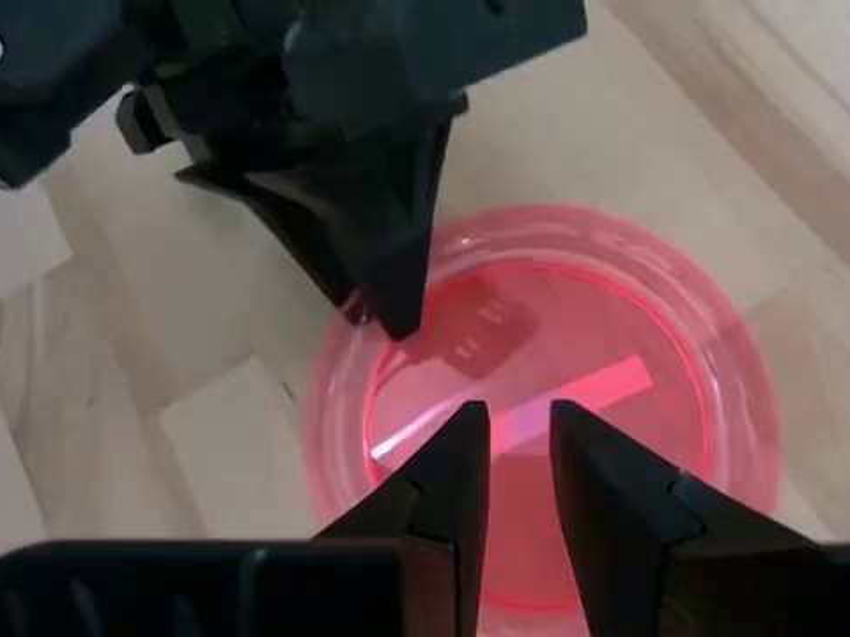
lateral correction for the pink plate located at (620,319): right
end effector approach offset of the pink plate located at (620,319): 10.1cm
